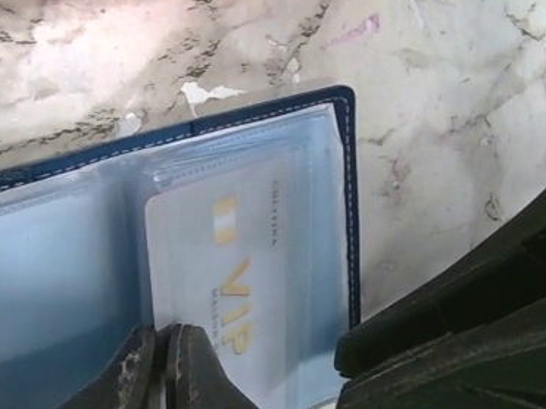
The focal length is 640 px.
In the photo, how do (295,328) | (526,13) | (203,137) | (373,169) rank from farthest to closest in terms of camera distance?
(526,13)
(373,169)
(295,328)
(203,137)

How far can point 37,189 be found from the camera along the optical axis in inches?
5.41

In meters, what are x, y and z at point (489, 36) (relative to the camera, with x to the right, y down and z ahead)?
(0.078, -0.061, 0.248)

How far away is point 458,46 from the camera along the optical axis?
0.237 meters

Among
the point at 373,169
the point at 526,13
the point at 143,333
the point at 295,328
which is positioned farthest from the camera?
the point at 526,13

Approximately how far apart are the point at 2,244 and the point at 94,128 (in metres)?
0.038

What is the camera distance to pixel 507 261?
0.569 feet

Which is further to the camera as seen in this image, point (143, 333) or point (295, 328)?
point (295, 328)

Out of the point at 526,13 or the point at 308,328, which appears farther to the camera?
the point at 526,13

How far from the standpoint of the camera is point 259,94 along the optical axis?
18.3 cm

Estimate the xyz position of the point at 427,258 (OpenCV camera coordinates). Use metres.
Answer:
(0.056, 0.020, 0.243)

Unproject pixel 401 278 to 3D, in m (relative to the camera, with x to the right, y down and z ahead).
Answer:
(0.045, 0.027, 0.235)

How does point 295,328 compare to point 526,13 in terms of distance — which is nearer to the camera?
point 295,328

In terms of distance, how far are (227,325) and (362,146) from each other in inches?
3.14

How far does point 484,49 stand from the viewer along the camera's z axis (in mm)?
247

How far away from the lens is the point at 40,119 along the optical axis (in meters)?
0.143

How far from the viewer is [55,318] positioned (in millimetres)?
138

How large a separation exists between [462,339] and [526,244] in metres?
0.032

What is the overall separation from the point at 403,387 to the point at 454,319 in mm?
29

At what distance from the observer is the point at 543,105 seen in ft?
0.913

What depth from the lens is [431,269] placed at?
24.6 cm

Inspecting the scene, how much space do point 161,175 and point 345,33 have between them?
8.6 centimetres
